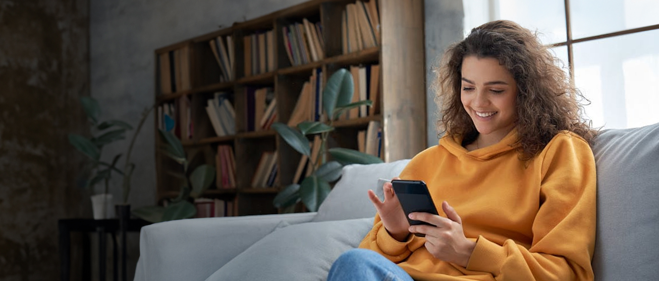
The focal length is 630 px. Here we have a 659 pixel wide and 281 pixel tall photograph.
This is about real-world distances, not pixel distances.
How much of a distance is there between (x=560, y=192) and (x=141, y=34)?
4053mm

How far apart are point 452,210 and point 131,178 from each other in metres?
3.90

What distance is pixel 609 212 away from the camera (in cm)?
127

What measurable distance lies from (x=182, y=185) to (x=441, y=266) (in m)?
2.73

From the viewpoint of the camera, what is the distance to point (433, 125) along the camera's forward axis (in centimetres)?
300

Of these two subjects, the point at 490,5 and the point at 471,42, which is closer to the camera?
the point at 471,42

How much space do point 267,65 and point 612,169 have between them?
2.51m

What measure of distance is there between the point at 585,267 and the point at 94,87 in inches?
182

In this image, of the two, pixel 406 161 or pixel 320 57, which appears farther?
pixel 320 57

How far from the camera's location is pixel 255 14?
395 centimetres

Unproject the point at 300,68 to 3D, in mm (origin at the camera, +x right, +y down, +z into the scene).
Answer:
(-152, -377, 3297)

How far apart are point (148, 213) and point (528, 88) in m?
2.65

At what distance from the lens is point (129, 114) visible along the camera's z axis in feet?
15.7

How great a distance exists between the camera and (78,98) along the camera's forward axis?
16.5 feet

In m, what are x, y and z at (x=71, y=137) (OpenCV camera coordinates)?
(-1.59, -0.02, 3.88)

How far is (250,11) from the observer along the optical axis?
3979 millimetres

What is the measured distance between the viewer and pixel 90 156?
155 inches

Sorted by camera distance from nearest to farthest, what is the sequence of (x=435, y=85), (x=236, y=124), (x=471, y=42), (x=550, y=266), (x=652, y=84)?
(x=550, y=266), (x=471, y=42), (x=435, y=85), (x=652, y=84), (x=236, y=124)

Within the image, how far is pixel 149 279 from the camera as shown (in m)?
1.79

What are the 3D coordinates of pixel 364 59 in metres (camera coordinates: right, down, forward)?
(0.17, -0.39, 3.05)

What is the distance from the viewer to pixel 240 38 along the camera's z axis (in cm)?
373

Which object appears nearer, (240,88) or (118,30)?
(240,88)

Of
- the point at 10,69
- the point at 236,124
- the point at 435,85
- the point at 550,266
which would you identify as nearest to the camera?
the point at 550,266
